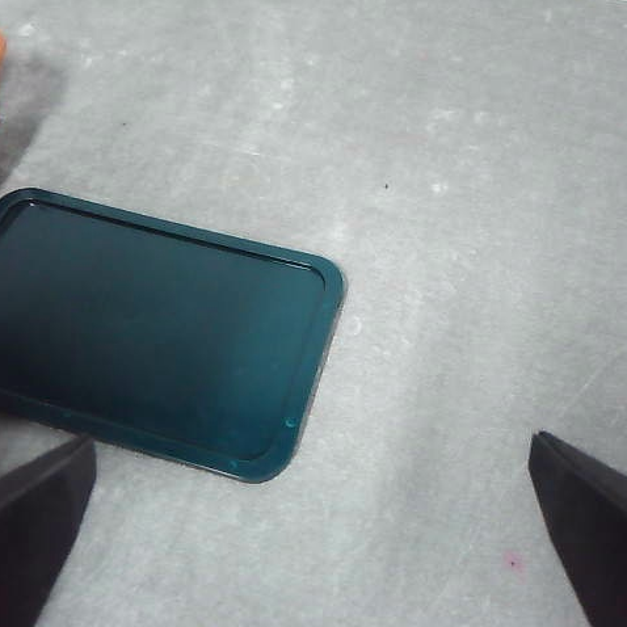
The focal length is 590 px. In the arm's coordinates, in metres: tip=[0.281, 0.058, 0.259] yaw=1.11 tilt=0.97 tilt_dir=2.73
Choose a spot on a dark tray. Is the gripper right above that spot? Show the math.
Dark tray: at (133, 327)
Spot straight below the gripper: (339, 612)
Error right in the picture ≈ -0.136 m
Error up in the picture ≈ 0.169 m
Picture right, in the arm's axes = (cos(yaw), sin(yaw)) = (cos(1.11), sin(1.11)) = (0.445, 0.896)
Picture up, in the arm's axes = (-sin(yaw), cos(yaw)) = (-0.896, 0.445)
Move = error right × picture right + error up × picture up = -0.136 × (0.445, 0.896) + 0.169 × (-0.896, 0.445) = (-0.212, -0.047) m
New position = tip + move = (0.281, 0.058) + (-0.212, -0.047) = (0.069, 0.011) m
Distance to move = √((-0.212)² + (-0.047)²) = 0.217 m
Lined up (within 0.02 m)? 0.217 ≥ 0.02, so no
